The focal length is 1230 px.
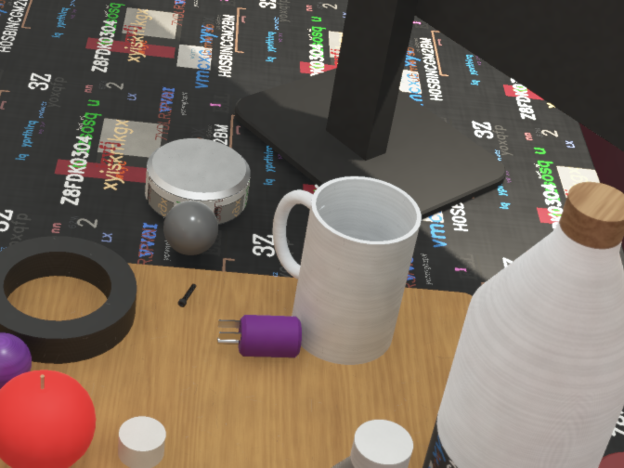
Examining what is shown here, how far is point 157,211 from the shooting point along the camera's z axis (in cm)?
100.4

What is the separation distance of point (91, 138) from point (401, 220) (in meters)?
0.328

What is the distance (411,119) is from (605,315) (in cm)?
61.5

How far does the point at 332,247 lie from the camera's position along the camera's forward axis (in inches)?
33.18

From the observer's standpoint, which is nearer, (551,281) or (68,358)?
(551,281)

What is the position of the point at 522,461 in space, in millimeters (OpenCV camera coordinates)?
(103, 112, 601)

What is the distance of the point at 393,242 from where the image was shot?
2.744 ft

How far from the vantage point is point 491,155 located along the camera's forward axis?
1.132 m

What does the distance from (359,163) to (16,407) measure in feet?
1.442

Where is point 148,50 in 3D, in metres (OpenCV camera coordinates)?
(-0.161, -0.180, 1.213)

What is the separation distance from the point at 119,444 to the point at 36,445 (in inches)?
2.59

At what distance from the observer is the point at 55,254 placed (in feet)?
3.023

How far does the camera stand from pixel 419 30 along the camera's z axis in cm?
132.6

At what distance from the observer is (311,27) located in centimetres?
129.7

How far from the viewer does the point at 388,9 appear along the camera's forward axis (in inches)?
39.80

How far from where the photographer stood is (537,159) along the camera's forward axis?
1.157 metres

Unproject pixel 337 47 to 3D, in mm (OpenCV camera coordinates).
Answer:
(26, -192, 1271)

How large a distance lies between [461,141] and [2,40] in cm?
45.0

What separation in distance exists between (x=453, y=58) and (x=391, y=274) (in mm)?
488
